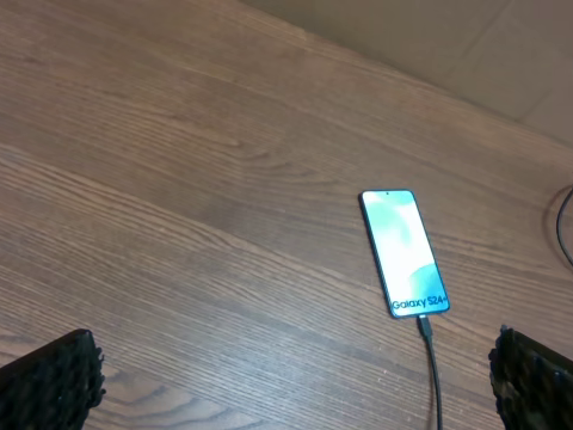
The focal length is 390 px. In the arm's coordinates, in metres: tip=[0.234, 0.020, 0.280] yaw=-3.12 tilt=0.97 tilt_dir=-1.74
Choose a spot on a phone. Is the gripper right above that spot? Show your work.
Phone: pixel (408, 270)
Where the gripper would land: (198, 401)
Offset right in the image ≈ 0.224 m
Offset up in the image ≈ 0.140 m
Image right, in the arm's axes = (cos(yaw), sin(yaw)) = (cos(-3.12), sin(-3.12)) = (-1.000, -0.022)
Image up, in the arm's axes = (-sin(yaw), cos(yaw)) = (0.022, -1.000)
Move = offset right · image right + offset up · image up = 0.224 · (-1.000, -0.022) + 0.140 · (0.022, -1.000) = (-0.221, -0.145) m
Goal = tip + move = (0.234, 0.020) + (-0.221, -0.145) = (0.013, -0.125) m
Distance to move = √((-0.221)² + (-0.145)²) = 0.264 m
Lined up (within 0.02 m)? 0.264 ≥ 0.02, so no
